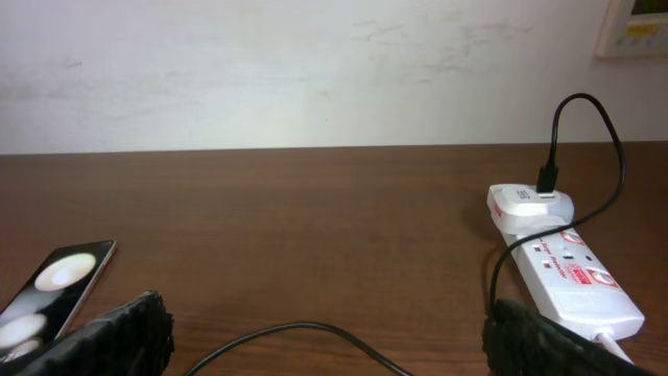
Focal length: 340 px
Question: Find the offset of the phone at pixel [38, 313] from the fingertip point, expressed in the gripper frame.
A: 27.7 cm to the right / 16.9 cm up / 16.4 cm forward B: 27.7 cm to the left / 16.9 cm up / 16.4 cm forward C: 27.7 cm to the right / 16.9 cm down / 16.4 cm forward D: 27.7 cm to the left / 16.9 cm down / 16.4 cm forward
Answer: D: 27.7 cm to the left / 16.9 cm down / 16.4 cm forward

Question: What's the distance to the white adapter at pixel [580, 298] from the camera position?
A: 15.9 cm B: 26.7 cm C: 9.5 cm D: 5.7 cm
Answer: B: 26.7 cm

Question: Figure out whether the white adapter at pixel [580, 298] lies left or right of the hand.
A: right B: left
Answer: A: right

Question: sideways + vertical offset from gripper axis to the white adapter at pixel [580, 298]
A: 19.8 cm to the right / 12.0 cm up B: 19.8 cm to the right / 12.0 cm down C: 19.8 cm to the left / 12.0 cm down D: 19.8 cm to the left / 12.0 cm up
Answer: B: 19.8 cm to the right / 12.0 cm down

